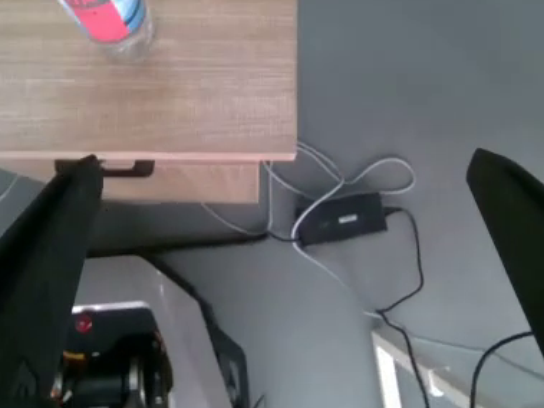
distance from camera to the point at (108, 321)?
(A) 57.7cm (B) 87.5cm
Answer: B
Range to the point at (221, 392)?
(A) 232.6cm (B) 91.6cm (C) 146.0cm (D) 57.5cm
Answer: B
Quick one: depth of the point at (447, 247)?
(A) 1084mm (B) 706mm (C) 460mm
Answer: A
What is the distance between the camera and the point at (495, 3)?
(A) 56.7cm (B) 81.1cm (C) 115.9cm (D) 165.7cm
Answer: C
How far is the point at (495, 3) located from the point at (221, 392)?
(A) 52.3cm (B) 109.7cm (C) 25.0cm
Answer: B
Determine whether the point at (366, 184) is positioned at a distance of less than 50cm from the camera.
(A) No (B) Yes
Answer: A
